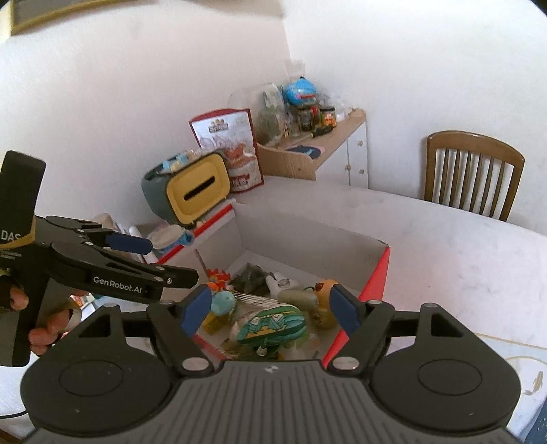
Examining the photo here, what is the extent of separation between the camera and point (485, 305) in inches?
11.08

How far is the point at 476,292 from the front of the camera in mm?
304

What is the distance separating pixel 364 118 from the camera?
1028 millimetres

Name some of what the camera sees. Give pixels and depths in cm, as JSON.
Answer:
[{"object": "green pouch", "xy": [274, 326], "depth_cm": 24.7}]

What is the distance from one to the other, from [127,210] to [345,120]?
36.21 inches

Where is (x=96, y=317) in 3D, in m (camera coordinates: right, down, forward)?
(-0.060, 0.030, 0.071)

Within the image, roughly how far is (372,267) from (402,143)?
0.95 meters

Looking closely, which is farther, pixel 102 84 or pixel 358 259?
pixel 102 84

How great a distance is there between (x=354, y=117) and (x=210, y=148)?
0.71m

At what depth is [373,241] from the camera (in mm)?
301

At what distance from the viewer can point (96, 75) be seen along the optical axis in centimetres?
44.6

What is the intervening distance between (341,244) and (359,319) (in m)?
0.26

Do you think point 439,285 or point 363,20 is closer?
point 439,285

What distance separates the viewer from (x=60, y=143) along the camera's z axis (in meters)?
0.43

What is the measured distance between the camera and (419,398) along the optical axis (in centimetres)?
4.1

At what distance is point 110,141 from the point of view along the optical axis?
1.770ft

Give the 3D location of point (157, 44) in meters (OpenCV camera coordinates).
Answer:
(-0.326, -0.534, 0.545)

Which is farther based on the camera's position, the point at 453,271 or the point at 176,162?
the point at 176,162
